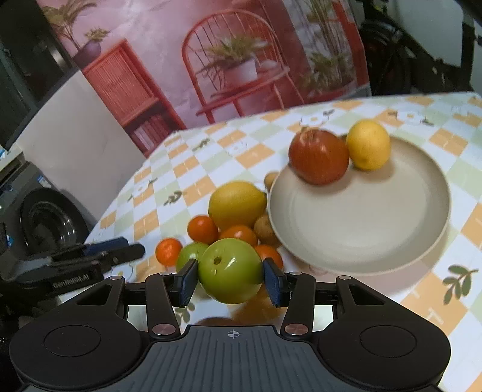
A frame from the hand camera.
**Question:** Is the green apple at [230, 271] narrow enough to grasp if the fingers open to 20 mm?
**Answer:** No.

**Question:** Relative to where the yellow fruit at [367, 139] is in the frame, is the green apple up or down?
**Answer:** down

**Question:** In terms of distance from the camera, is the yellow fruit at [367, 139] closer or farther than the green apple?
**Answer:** farther

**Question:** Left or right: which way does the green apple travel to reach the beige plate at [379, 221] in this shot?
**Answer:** right

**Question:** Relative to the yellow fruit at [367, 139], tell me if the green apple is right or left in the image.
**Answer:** left

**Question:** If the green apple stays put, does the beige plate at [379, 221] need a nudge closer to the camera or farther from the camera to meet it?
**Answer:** closer

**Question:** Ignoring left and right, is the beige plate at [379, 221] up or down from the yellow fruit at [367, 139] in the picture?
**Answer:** down

